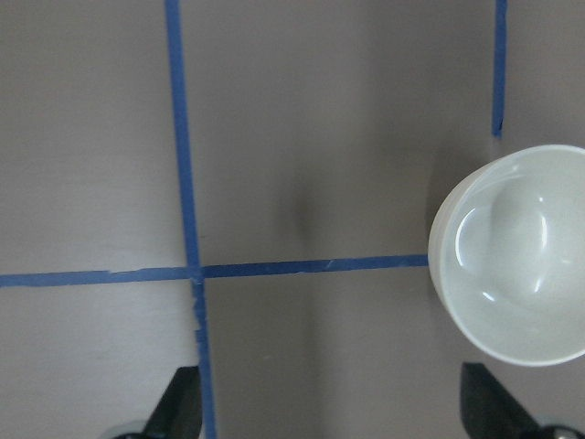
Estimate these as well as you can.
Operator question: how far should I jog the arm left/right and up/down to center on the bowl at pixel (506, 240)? 159 mm right, 21 mm up
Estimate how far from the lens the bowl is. 346 mm
